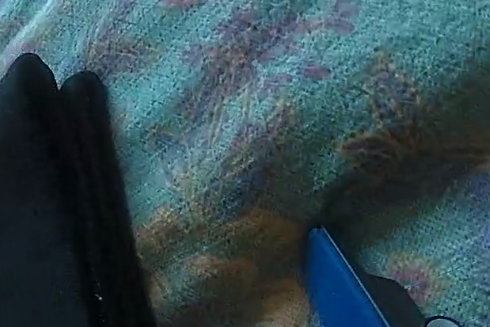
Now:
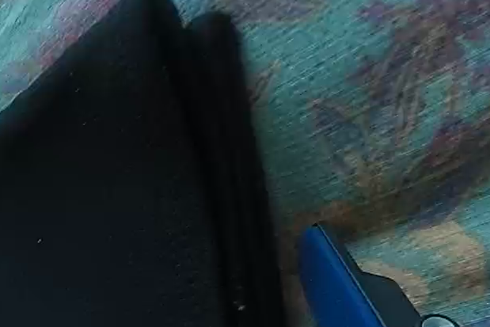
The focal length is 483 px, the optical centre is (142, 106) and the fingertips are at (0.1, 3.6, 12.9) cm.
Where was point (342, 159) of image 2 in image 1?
[170, 172]
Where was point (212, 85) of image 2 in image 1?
[81, 130]
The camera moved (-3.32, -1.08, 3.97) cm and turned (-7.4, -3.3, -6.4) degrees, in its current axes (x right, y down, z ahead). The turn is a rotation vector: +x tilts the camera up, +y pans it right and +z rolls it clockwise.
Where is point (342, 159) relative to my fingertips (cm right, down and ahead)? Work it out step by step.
In image 1: (170, 172)
Lens distortion: too large to triangulate
Depth ≈ 11.6 cm
Right of the camera ≈ 5.1 cm
Down from the camera ≈ 1.4 cm
Offset = (right, down, depth) - fingertips = (5.1, 1.4, 11.6) - (0.1, 3.6, 12.9) = (5.0, -2.2, -1.3) cm
Between the fingers? no
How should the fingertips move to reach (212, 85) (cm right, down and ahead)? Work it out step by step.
In image 1: (81, 130)
Lens distortion: small
Corrected for the turn = (81, 130) rotated by (7.4, 3.3, 6.4) degrees = (110, 62)
Disparity in x = 110 - 212 = -102 px
Pixels from centre = 110 - 142 = -32 px
Depth = (focal length * move right - pixels from centre * move ahead) / disparity = (483 * (-3.32) - (-32) * 3.97) / (-102) = (-1603.56 - (-127.04)) / (-102) = -1476.52 / (-102) = 14.5 cm
Right of the camera = (x - centre x) * depth / focal length = (212 - 142) * 14.5 / 483 = 2.1 cm
Down from the camera = (y - centre y) * depth / focal length = (85 - 106) * 14.5 / 483 = -0.6 cm
Offset = (right, down, depth) - fingertips = (2.1, -0.6, 14.5) - (0.1, 3.6, 12.9) = (2.0, -4.2, 1.6) cm
Between the fingers? no
